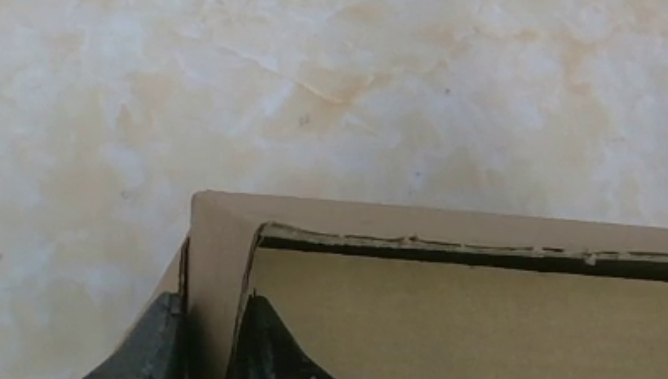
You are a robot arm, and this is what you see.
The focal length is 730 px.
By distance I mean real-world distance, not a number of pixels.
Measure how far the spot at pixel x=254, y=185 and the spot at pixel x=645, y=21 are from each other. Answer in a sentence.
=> The distance from the spot at pixel x=254, y=185 to the spot at pixel x=645, y=21 is 11.0 inches.
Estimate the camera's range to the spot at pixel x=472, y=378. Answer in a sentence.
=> The camera sees the spot at pixel x=472, y=378 at a depth of 6.5 inches.
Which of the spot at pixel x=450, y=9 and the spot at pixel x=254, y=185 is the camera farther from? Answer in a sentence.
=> Measured from the camera, the farther of the spot at pixel x=450, y=9 and the spot at pixel x=254, y=185 is the spot at pixel x=450, y=9.
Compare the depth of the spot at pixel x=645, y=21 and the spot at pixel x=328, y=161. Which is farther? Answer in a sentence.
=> Comparing the spot at pixel x=645, y=21 with the spot at pixel x=328, y=161, the object at greater depth is the spot at pixel x=645, y=21.
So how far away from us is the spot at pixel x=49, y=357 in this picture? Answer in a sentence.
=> The distance between the lens and the spot at pixel x=49, y=357 is 11.8 inches.
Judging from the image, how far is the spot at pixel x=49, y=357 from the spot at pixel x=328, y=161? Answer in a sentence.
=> A string stretched from the spot at pixel x=49, y=357 to the spot at pixel x=328, y=161 would measure 6.6 inches.
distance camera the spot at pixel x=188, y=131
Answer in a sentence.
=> As far as I can tell, the spot at pixel x=188, y=131 is 14.0 inches from the camera.
